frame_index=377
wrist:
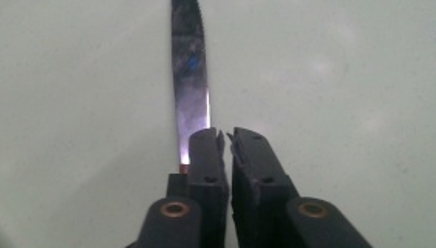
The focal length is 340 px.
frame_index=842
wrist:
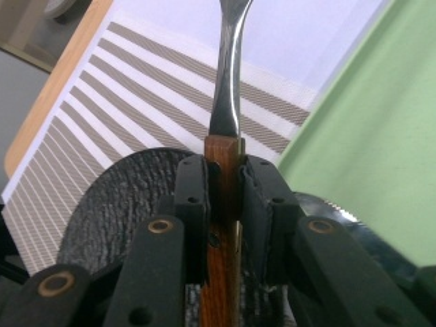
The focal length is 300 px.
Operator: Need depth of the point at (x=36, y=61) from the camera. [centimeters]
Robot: The point at (x=36, y=61) sits about 121.9 cm away.
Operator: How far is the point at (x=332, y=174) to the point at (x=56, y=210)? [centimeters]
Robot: My estimate is 28.4 cm.
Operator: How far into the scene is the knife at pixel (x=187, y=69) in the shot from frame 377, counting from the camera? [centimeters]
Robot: Depth: 15.2 cm.
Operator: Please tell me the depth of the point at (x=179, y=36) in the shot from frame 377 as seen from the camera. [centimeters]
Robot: The camera is 15.8 cm from the point at (x=179, y=36) in the shot from frame 377.
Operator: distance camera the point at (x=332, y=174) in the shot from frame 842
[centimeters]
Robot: Roughly 18.4 cm.
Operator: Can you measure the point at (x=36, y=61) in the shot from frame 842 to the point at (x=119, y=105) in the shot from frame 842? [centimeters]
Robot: Somewhere around 120.8 cm.
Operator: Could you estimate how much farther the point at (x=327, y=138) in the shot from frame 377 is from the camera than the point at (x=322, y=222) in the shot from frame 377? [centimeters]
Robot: About 8.2 cm.
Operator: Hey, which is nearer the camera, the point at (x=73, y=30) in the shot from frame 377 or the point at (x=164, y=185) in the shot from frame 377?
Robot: The point at (x=164, y=185) in the shot from frame 377.
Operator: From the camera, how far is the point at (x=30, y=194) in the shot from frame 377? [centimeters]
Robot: 12.2 cm.
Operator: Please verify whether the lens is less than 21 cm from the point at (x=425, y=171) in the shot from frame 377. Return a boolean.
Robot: true
